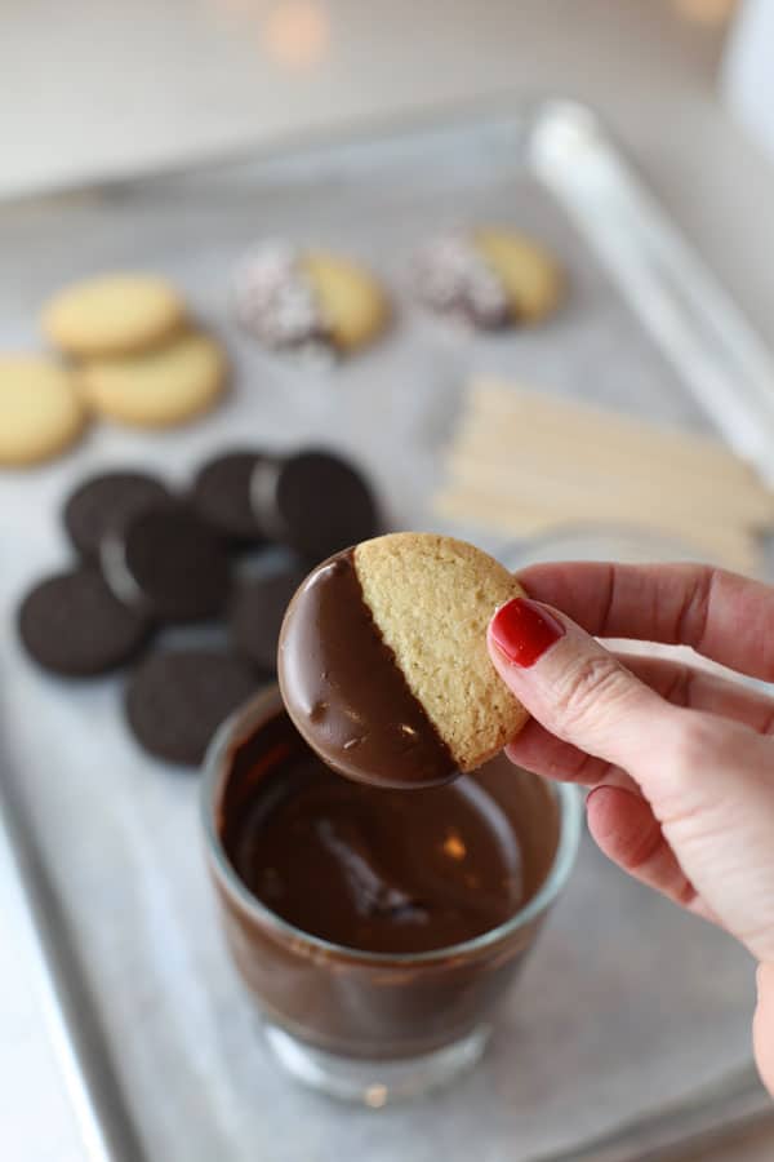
Input: Now find how far the surface at (50, 606) is from the cookie with crushed peppermint topping at (307, 301). I need it in mm.
Output: 156
Input: Now find how far the popsicle stick at (552, 520) is from the glass cup at (369, 989). I need it in mm.
Output: 228
Input: Now find how far the melted chocolate at (376, 892) is from the shortbread cookie at (400, 660). I need it in mm.
Output: 92
Input: Now find how far the surface at (170, 333) is from the surface at (47, 981). I need it in mm.
Output: 247
